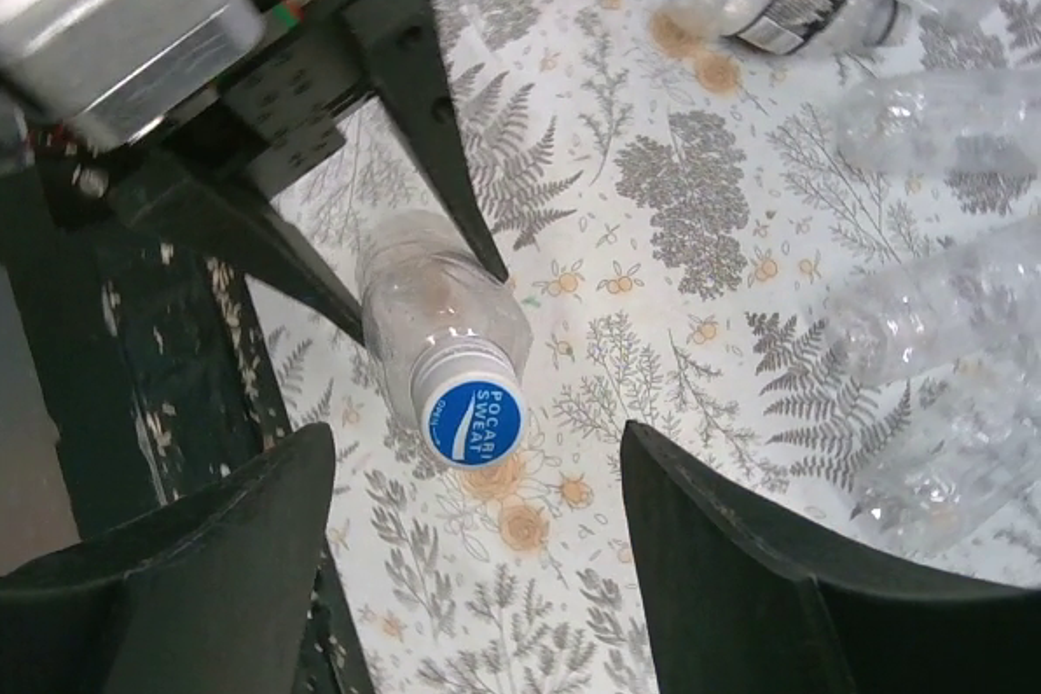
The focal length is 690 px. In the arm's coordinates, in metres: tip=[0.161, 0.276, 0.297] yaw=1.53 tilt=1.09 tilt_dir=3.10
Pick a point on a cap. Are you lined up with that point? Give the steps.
Cap: at (468, 401)
Where the gripper would land if lowered straight down: (478, 448)
Gap right in the image ≈ -0.002 m
Gap up in the image ≈ 0.012 m
Image right, in the arm's axes = (cos(yaw), sin(yaw)) = (cos(1.53), sin(1.53)) = (0.041, 0.999)
Image up, in the arm's axes = (-sin(yaw), cos(yaw)) = (-0.999, 0.041)
Move = gap right × image right + gap up × image up = -0.002 × (0.041, 0.999) + 0.012 × (-0.999, 0.041) = (-0.012, -0.002) m
New position = tip + move = (0.161, 0.276) + (-0.012, -0.002) = (0.149, 0.274) m
Distance to move = √((-0.012)² + (-0.002)²) = 0.012 m
Lined up (within 0.02 m)? 0.012 < 0.02, so yes
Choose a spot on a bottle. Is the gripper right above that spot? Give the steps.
Bottle: at (449, 336)
Where the gripper would land if lowered straight down: (478, 448)
Gap right in the image ≈ -0.009 m
Gap up in the image ≈ 0.034 m
Image right, in the arm's axes = (cos(yaw), sin(yaw)) = (cos(1.53), sin(1.53)) = (0.041, 0.999)
Image up, in the arm's axes = (-sin(yaw), cos(yaw)) = (-0.999, 0.041)
Move = gap right × image right + gap up × image up = -0.009 × (0.041, 0.999) + 0.034 × (-0.999, 0.041) = (-0.034, -0.008) m
New position = tip + move = (0.161, 0.276) + (-0.034, -0.008) = (0.127, 0.268) m
Distance to move = √((-0.034)² + (-0.008)²) = 0.035 m
Lined up (within 0.02 m)? 0.035 ≥ 0.02, so no
